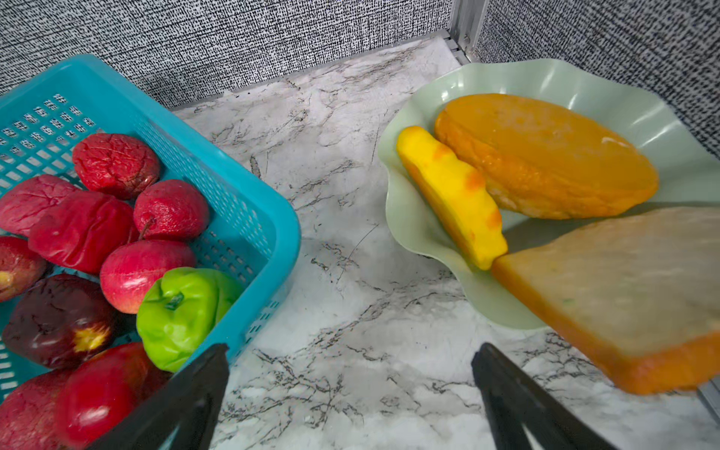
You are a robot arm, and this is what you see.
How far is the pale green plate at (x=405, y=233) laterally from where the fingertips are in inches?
1.5 right
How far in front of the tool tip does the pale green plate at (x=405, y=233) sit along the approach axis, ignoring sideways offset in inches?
4.2
